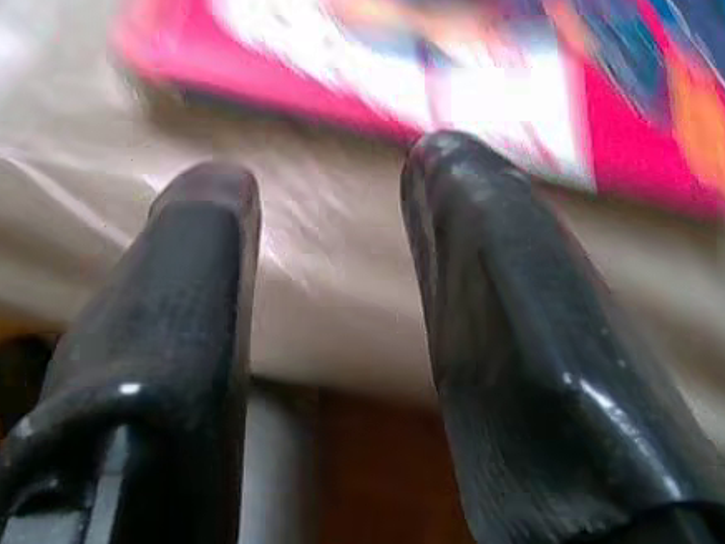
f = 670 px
Taking depth into account, what's the distance between the spot at (206, 115) and the spot at (559, 191)?

I'd say 130 millimetres.

What's the distance to the spot at (95, 223) from the camera position?

243 millimetres.

I want to know how far the spot at (302, 246) is from the spot at (340, 48).

Roughly 72 millimetres.

From the camera, how far is the spot at (302, 246)?

I'd say 239 millimetres.

Please report the distance between the lens and the spot at (102, 170).

Close to 238 millimetres.

Less than 500 millimetres between the lens and the spot at (340, 48)? (yes/no)

yes

How far off is the spot at (613, 206) from whoever took this picture?

Its depth is about 238 millimetres.

